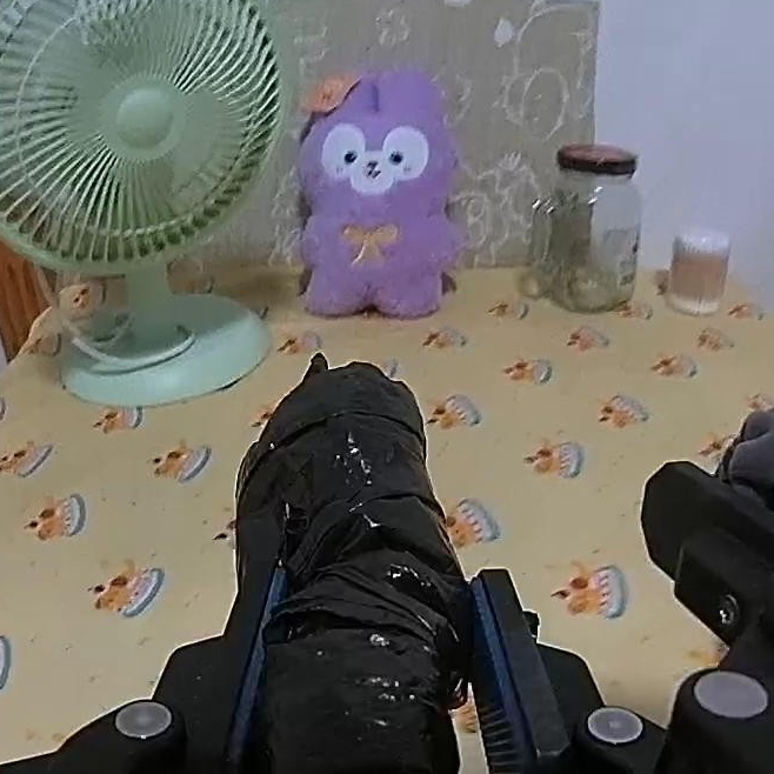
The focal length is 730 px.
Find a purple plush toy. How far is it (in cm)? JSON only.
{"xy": [378, 146], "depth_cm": 59.3}
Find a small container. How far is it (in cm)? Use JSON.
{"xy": [587, 225], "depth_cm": 59.4}
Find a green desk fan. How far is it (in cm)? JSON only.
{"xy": [117, 104], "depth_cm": 36.8}
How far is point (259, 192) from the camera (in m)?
0.686
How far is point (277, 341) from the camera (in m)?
0.596
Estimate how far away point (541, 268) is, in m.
0.654
